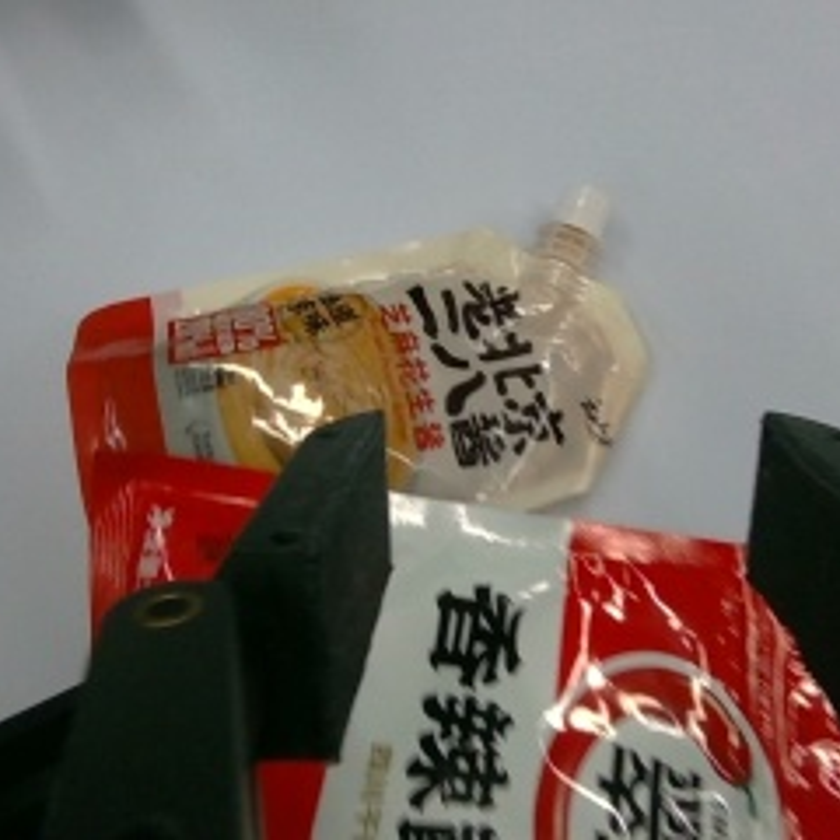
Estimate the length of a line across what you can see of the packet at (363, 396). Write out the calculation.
Actual size ≈ 16.0 cm
Opposite edges: (80, 463), (635, 332)
Apparent size = sqrt((635 - 80)^2 + (463 - 332)^2) = 570 px
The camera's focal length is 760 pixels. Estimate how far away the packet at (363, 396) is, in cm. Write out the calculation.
Depth = focal length * actual size / apparent size = 760 * 16.0 / 570 = 21.3 cm
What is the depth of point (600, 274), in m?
0.255
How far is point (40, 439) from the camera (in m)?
0.211
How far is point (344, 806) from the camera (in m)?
0.171
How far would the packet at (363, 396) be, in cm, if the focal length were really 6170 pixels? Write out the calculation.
Depth = focal length * actual size / apparent size = 6170 * 16.0 / 570 = 173.2 cm
